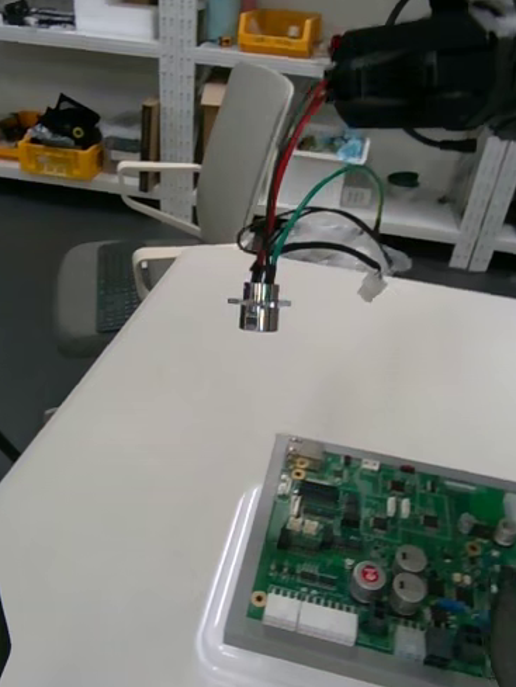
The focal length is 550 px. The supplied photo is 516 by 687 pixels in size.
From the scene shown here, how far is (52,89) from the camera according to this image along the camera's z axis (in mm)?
2981

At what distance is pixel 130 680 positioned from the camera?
415 millimetres

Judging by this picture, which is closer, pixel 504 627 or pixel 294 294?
pixel 504 627

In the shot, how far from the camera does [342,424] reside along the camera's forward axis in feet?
2.200

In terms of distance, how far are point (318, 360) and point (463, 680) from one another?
0.511 m

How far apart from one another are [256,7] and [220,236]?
6.523 feet

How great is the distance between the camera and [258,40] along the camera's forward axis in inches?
93.16

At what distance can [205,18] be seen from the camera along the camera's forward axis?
98.01 inches

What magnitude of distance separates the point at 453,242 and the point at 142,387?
2538 mm

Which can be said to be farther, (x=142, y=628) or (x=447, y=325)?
(x=447, y=325)

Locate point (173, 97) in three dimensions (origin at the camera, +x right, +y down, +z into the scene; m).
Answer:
(-0.385, -1.126, 2.502)

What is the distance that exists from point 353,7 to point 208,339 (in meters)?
2.496

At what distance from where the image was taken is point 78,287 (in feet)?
4.539

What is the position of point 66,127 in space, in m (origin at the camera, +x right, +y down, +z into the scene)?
(-0.976, -1.108, 2.796)

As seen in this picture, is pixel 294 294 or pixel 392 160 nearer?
pixel 294 294

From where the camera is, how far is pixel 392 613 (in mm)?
312

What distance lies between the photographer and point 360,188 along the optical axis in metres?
2.939
